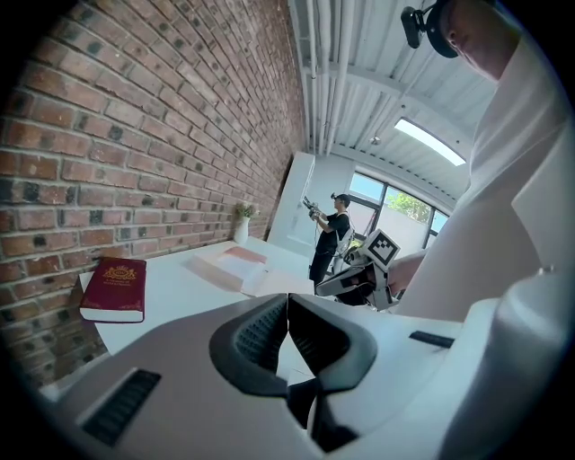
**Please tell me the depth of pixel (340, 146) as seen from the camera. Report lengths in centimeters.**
287.2cm

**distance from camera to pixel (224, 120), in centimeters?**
53.8cm

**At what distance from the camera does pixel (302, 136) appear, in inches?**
80.1in

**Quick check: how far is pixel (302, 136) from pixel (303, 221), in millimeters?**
1766mm

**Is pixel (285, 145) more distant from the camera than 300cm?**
no

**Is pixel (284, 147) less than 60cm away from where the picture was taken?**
no

